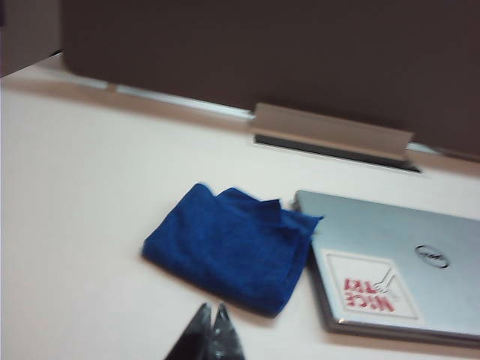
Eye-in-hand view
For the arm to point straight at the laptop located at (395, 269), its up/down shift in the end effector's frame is 20.0 cm down.
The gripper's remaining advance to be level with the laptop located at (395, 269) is 23.2 cm.
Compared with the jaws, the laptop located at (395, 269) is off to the right.
